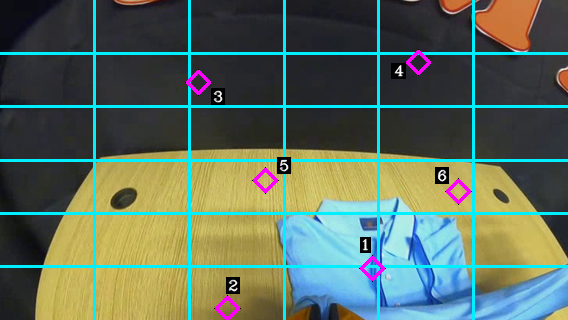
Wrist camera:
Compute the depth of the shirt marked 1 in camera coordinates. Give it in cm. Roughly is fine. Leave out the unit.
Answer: 29
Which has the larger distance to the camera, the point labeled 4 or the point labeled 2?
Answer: point labeled 4
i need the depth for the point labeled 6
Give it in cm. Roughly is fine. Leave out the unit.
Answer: 46
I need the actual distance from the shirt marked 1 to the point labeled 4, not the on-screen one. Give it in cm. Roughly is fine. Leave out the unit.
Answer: 39
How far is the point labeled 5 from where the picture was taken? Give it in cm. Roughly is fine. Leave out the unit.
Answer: 46
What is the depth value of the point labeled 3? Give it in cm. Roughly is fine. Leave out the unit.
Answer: 41
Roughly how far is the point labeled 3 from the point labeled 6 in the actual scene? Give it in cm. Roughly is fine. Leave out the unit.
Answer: 60
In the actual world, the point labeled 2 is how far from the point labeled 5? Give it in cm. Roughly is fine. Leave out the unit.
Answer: 27
